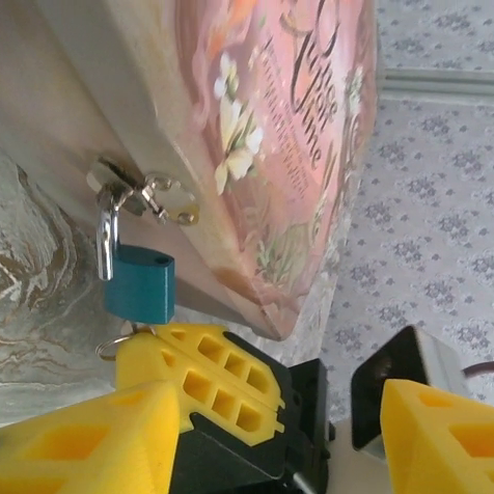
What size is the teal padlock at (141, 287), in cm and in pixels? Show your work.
True size ~ 2.6 cm
Edges: (137, 322), (146, 248)
Size in the image = sqrt((146 - 137)**2 + (322 - 248)**2) = 75 px
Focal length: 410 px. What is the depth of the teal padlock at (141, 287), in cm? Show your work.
Depth = focal length * true size / size in the image = 410 * 2.6 / 75 = 14.2 cm
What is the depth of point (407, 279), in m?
0.707
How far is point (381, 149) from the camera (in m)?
0.759
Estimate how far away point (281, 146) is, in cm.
15.3
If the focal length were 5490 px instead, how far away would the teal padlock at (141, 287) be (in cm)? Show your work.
Depth = focal length * true size / size in the image = 5490 * 2.6 / 75 = 190.3 cm
